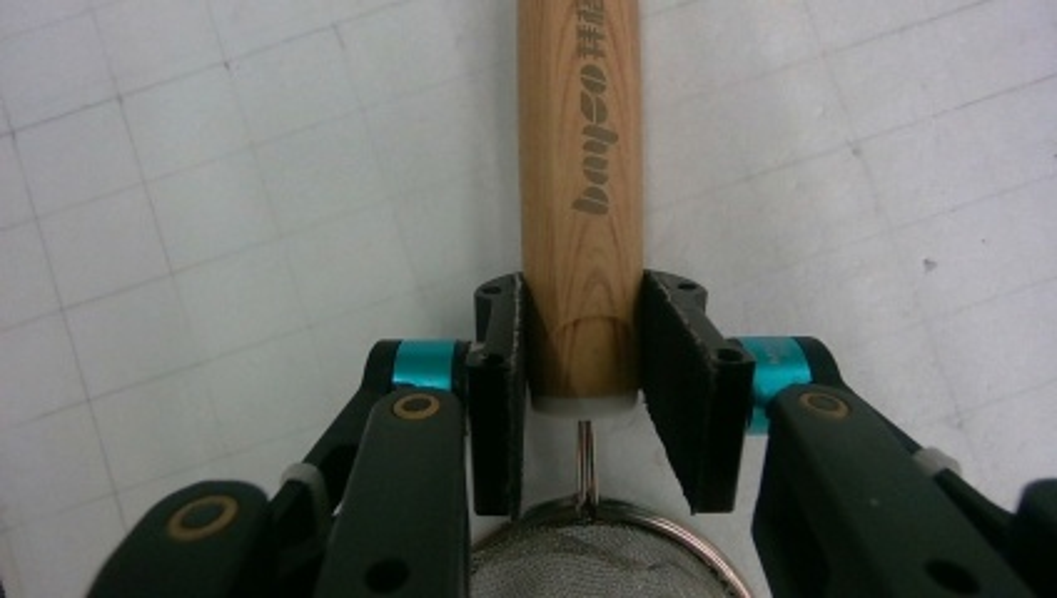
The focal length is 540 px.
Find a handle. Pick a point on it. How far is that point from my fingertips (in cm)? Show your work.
Where the fingertips would meet: at (570, 330), depth ~ 11.2 cm
Handle: at (582, 148), depth ~ 8.4 cm
Ahead = object depth - fingertip depth = 8.4 - 11.2 = -2.8 cm
Right of the fingertips ~ 0.0 cm
Down from the fingertips ~ -3.0 cm
Straight-line distance = sqrt(ahead**2 + right**2 + down**2) = sqrt((-2.8)**2 + 0.0**2 + (-3.0)**2) = 4.1 cm
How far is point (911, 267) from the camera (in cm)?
11.0
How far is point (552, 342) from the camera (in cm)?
8.8
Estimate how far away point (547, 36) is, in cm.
8.6
